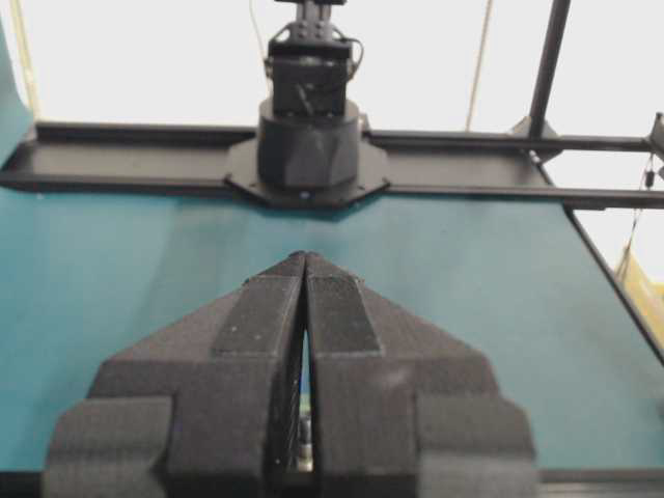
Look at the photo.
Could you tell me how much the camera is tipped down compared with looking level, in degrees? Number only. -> 30
